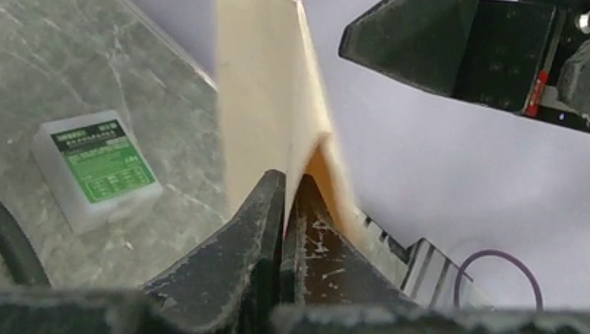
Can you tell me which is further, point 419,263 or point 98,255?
point 419,263

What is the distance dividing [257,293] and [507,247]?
0.817m

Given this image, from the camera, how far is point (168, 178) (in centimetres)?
70.5

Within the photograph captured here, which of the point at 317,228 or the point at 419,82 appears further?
the point at 419,82

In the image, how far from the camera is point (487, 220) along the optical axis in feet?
2.740

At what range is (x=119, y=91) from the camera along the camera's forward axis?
735mm

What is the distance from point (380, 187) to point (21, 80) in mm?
472

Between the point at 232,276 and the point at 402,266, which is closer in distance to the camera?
the point at 232,276

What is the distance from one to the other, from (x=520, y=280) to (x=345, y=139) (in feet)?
1.005

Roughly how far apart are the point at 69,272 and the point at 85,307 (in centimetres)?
58.7

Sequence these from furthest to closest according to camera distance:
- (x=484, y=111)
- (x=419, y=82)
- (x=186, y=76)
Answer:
(x=186, y=76)
(x=484, y=111)
(x=419, y=82)

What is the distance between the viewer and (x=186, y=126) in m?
0.765

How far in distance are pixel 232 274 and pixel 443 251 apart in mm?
839

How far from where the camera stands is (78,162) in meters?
0.599

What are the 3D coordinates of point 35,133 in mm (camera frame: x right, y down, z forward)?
(-247, -33, 609)

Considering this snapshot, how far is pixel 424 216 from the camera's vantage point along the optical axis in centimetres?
87.2

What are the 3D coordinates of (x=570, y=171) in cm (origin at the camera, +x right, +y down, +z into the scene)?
(33.1, 0.5, 74.8)

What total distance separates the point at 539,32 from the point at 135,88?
0.574m

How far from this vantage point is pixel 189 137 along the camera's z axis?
759mm

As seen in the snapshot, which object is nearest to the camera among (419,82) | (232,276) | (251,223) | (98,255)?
(232,276)

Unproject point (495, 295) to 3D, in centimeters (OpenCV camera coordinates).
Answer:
(28.2, 17.9, 89.3)

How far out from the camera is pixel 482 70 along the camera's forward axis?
0.278 meters

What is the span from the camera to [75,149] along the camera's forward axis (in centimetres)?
60.4
